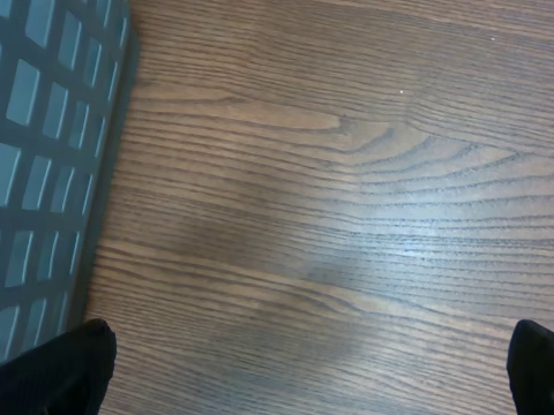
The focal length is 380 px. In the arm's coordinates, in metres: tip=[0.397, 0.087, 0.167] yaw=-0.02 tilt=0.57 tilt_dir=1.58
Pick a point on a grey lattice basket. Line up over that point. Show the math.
Grey lattice basket: at (36, 57)
Going straight down, the gripper lands at: (308, 284)
Error right in the image ~ -0.120 m
Error up in the image ~ 0.107 m
Image right, in the arm's axes = (cos(yaw), sin(yaw)) = (cos(-0.02), sin(-0.02)) = (1.000, -0.020)
Image up, in the arm's axes = (-sin(yaw), cos(yaw)) = (0.020, 1.000)
Move = error right * image right + error up * image up = -0.120 * (1.000, -0.020) + 0.107 * (0.020, 1.000) = (-0.118, 0.109) m
Target = tip + move = (0.397, 0.087) + (-0.118, 0.109) = (0.279, 0.196) m
Length of the move = sqrt((-0.118)**2 + 0.109**2) = 0.161 m
Lined up before moving (within 0.02 m)? 0.161 >= 0.02, so no
